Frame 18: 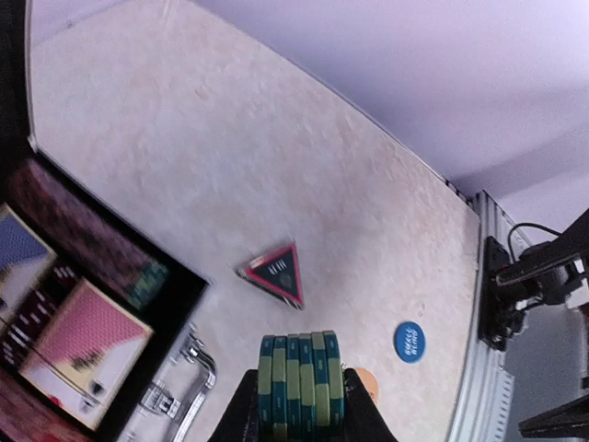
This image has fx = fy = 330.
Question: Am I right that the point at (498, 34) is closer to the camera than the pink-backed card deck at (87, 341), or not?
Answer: no

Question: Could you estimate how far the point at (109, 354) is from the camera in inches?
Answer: 7.5 inches

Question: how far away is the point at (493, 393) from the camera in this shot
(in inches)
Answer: 14.2 inches

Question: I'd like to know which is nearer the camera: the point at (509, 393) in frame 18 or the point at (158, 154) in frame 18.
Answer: the point at (158, 154) in frame 18

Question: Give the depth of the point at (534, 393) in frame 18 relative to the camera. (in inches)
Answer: 15.7 inches

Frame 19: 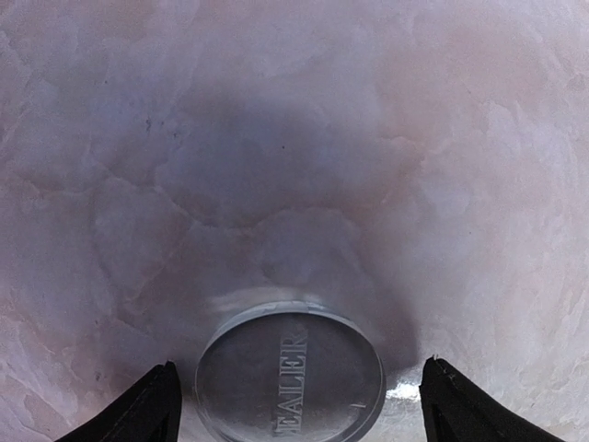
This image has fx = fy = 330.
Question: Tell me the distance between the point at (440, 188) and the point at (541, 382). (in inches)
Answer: 4.3 inches

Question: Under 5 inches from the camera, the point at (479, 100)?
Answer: yes

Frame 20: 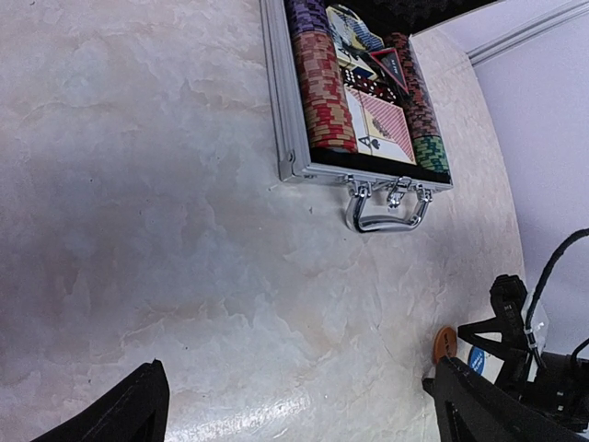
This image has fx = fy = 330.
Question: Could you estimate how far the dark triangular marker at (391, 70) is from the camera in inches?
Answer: 11.8 inches

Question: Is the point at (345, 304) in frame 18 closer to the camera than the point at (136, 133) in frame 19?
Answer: no

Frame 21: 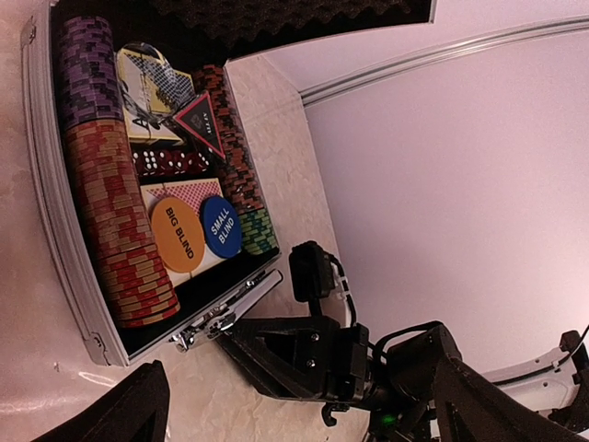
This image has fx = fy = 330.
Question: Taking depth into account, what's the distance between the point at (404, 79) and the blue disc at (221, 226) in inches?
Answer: 24.5 inches

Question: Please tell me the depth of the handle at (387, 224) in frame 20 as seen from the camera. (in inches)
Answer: 11.0 inches

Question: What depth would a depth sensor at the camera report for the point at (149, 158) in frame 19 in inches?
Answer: 3.5 inches

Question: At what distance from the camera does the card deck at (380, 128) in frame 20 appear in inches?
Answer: 10.8 inches

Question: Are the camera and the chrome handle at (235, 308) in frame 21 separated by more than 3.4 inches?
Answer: yes

